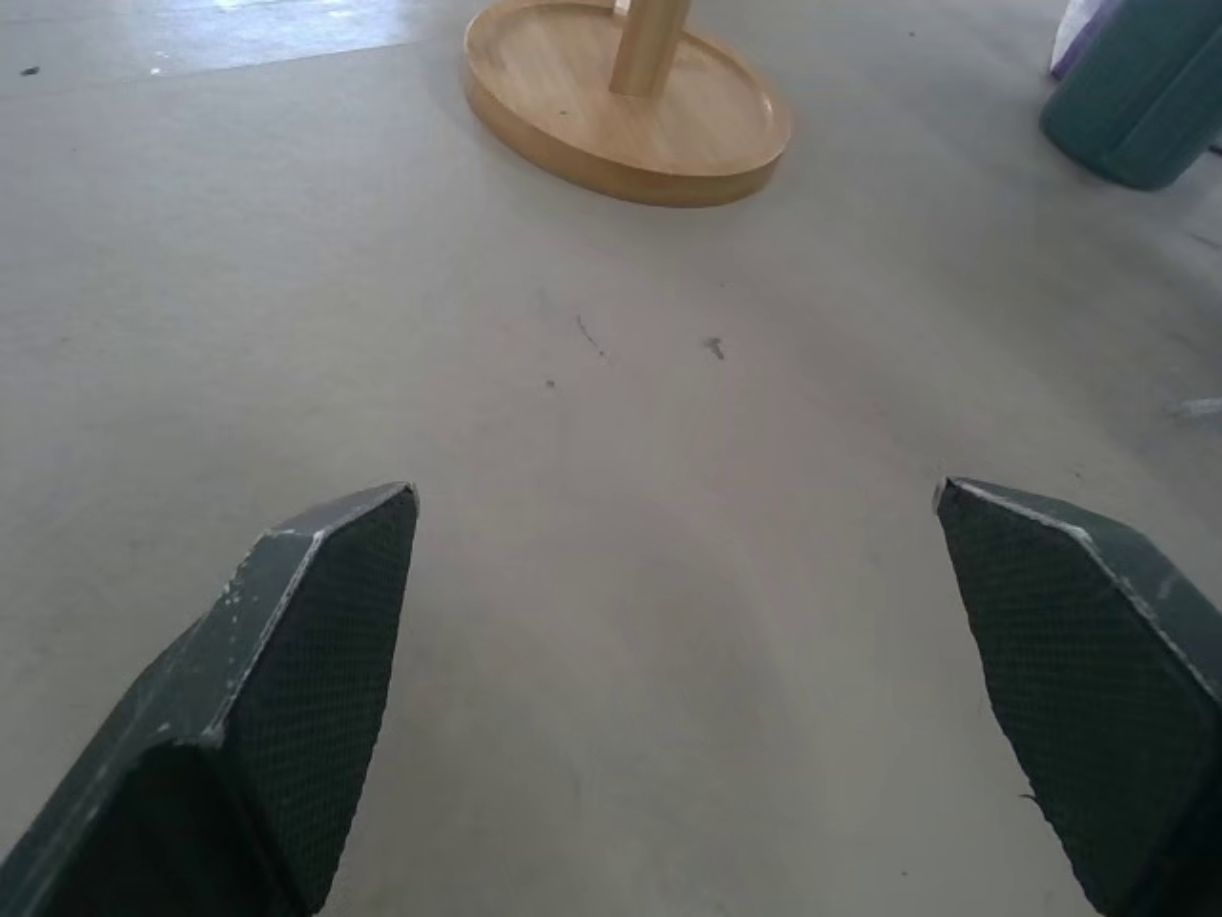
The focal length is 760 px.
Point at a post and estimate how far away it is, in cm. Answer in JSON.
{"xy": [646, 71], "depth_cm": 24.5}
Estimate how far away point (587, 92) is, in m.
0.24
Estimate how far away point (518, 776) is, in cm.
11.7
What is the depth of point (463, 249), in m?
0.19
